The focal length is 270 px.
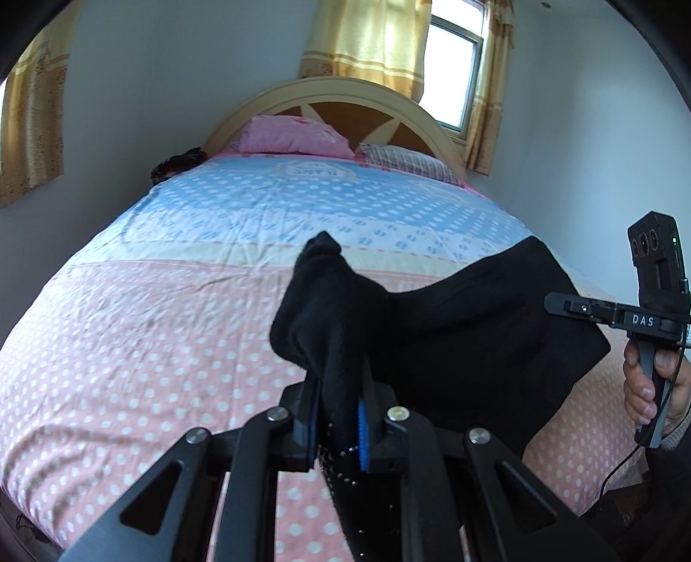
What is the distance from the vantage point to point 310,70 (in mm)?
1323

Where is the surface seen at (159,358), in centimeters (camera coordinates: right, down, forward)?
(-18.7, 7.6, 21.1)

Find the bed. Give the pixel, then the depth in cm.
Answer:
(150, 338), 22.7 cm

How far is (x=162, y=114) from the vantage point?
4.168 ft

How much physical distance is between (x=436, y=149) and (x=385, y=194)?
119.5 centimetres

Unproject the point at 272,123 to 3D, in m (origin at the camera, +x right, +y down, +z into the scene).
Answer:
(-0.376, -0.834, 1.182)

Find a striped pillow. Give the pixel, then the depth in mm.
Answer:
[407, 166], 1431 mm

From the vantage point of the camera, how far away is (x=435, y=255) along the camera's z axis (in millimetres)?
514

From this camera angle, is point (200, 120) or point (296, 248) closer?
point (296, 248)

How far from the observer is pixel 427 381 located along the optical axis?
0.14 meters

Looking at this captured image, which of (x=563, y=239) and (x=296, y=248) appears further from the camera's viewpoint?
(x=563, y=239)

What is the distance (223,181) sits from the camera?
0.74 meters

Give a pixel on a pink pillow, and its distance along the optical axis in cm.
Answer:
(294,136), 119.4 cm

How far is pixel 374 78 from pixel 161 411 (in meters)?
1.98

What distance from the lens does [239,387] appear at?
21.3cm

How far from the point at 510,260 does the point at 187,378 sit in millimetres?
308

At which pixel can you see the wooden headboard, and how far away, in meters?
(346, 92), 1.422 meters

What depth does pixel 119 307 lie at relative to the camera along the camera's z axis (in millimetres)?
247

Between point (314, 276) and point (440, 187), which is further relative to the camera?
point (440, 187)

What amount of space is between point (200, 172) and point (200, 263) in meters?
0.71

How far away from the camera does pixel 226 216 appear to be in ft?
1.67
